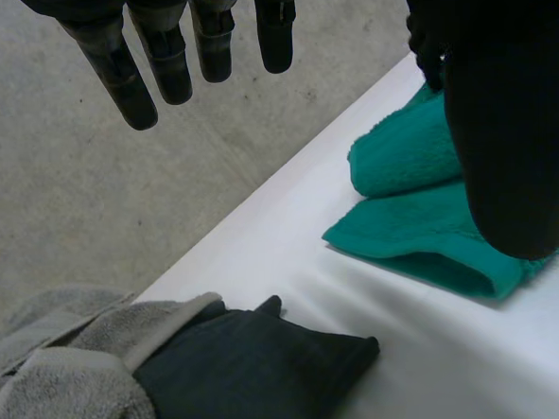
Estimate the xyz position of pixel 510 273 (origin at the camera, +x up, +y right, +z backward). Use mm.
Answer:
(-34, 122, -192)

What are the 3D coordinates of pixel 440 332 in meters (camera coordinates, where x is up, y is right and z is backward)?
(-0.070, 0.091, -0.207)

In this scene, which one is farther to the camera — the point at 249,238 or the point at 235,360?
the point at 249,238

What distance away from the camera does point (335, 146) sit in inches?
24.36

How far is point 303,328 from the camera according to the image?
0.261m

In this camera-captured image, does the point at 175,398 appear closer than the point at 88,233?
Yes

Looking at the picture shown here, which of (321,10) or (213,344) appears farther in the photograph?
(321,10)

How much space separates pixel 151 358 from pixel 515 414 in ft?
0.765

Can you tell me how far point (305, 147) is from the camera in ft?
2.536

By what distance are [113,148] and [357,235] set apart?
0.505 metres

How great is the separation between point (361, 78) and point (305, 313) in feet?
2.124

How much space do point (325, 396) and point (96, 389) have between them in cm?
13.2

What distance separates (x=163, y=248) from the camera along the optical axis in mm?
704

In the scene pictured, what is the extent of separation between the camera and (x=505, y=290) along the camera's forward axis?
190mm

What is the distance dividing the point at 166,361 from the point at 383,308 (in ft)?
0.520

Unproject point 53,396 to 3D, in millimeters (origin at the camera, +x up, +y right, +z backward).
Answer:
(-109, -132, -216)

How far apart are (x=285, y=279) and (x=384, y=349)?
0.157 metres

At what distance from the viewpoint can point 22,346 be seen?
10.84 inches

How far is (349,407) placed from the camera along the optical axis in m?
0.208

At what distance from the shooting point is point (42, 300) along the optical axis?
1.203 ft

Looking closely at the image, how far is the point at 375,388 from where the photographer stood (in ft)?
0.677

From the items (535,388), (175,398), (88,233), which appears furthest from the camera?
(88,233)

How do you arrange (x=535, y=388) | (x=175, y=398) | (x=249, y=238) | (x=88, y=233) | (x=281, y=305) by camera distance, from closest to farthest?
(x=535, y=388) → (x=175, y=398) → (x=281, y=305) → (x=249, y=238) → (x=88, y=233)
